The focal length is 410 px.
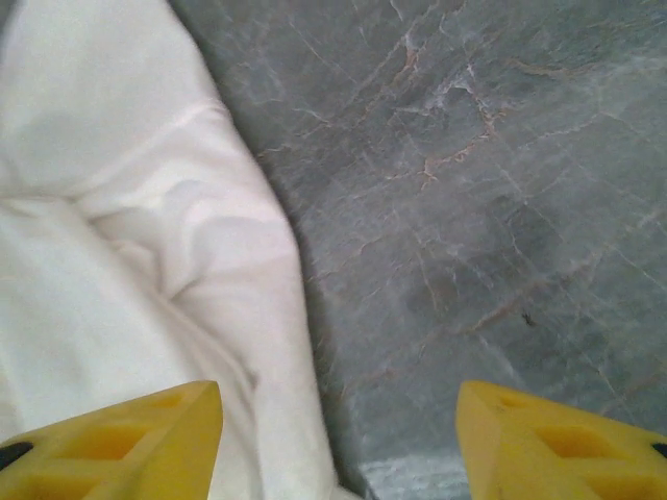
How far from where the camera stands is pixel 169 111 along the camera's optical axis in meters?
0.218

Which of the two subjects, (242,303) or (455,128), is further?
(242,303)

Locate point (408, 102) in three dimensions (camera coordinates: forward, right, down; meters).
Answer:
(0.183, 0.032, -0.065)

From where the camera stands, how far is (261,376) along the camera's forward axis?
0.204m

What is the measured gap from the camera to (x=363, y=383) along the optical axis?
0.199 metres

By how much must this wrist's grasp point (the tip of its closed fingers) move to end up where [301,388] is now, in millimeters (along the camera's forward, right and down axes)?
(103, -18, 33)

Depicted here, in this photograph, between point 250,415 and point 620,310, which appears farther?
point 250,415

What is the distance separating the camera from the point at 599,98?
0.154m

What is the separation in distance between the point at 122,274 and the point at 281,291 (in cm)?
8.8

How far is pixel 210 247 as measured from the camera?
21.8 centimetres

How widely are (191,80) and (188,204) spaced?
0.214 feet

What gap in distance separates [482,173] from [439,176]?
0.70 inches

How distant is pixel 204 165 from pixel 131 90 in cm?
6.8

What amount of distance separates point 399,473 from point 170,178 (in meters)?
0.191

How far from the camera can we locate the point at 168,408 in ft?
0.251

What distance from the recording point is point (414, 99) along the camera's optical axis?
18.2cm

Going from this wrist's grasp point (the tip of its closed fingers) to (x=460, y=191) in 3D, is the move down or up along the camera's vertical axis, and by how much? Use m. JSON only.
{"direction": "up", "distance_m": 0.059}

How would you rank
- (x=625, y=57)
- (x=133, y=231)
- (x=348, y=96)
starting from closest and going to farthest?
(x=625, y=57) → (x=348, y=96) → (x=133, y=231)

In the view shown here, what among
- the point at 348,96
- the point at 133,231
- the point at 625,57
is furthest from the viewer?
the point at 133,231

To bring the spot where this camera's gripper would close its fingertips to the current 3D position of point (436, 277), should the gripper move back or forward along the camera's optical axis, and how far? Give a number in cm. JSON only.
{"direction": "forward", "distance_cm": 8.9}

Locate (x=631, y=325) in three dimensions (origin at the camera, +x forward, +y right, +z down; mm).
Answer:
(154, 112, 30)

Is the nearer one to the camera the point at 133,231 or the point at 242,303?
the point at 242,303

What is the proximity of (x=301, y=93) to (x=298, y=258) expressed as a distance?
83 mm

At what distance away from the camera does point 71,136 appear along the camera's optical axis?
9.67 inches

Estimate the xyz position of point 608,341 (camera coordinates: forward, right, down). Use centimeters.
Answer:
(15.7, 10.5, 3.7)

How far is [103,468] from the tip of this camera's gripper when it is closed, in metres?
0.049

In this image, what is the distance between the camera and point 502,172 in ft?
0.554
